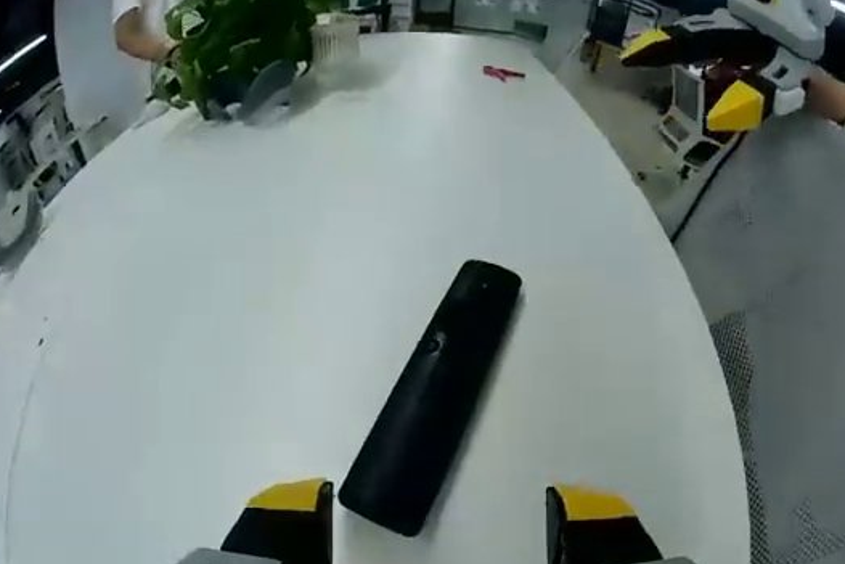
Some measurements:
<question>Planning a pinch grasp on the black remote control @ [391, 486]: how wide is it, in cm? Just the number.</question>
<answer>3.7</answer>
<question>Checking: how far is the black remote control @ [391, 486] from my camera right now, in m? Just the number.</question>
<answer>0.124</answer>
